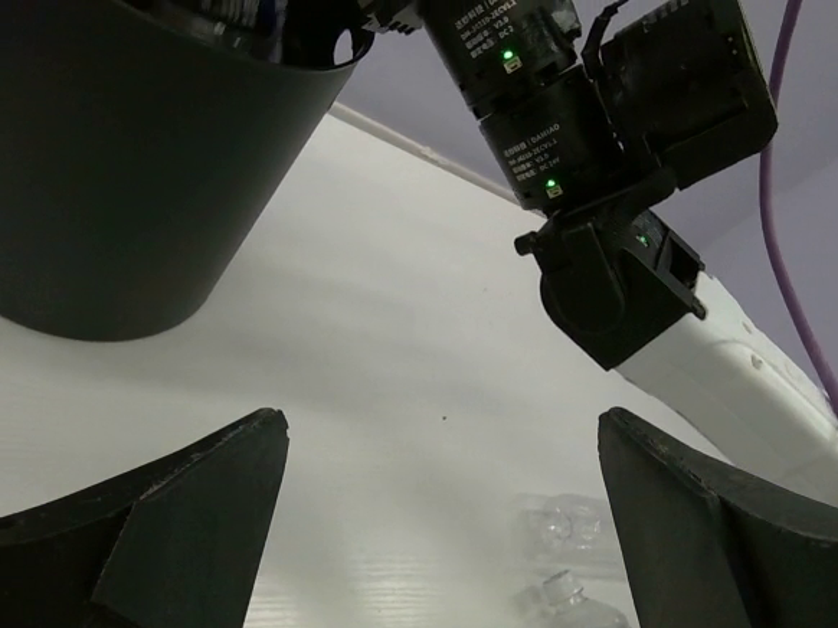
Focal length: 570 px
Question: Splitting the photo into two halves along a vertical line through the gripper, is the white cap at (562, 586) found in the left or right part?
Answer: right

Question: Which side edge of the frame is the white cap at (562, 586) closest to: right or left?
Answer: right

